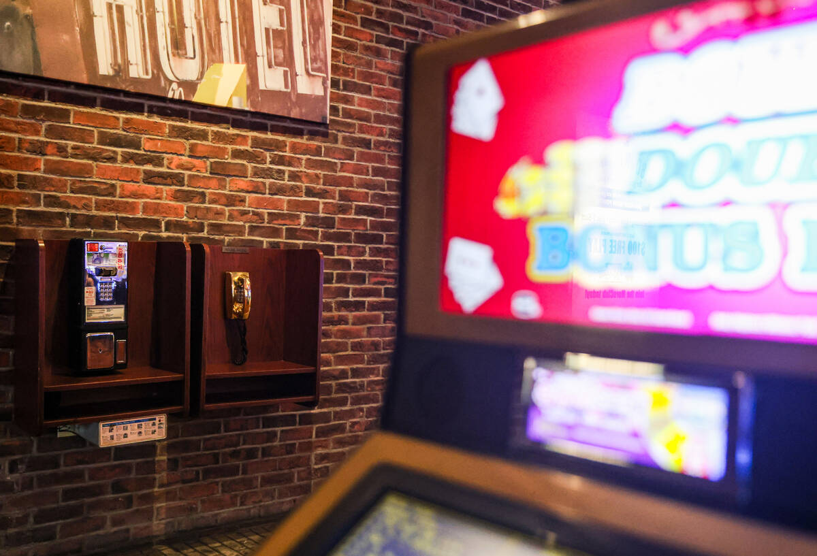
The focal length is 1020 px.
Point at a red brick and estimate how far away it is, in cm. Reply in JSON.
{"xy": [82, 526], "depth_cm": 415.4}
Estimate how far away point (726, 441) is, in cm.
197.8
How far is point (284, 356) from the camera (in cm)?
462.8
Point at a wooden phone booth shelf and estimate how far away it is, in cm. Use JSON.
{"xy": [58, 339], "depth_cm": 403.5}
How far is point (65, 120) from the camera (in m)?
4.074
